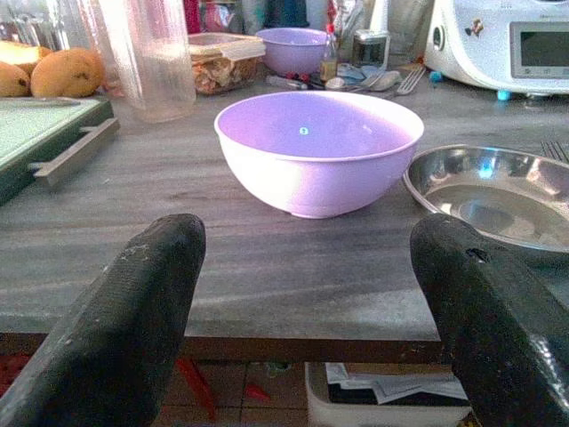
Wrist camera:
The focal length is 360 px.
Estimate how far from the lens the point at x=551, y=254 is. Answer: Its depth is about 186 millimetres.
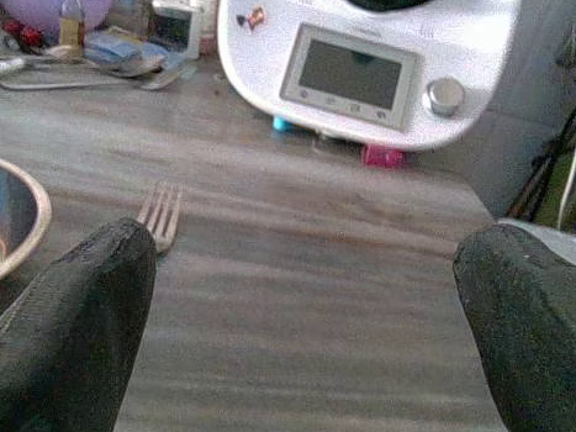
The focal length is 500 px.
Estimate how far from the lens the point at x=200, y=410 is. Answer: Its depth is about 178 millimetres.
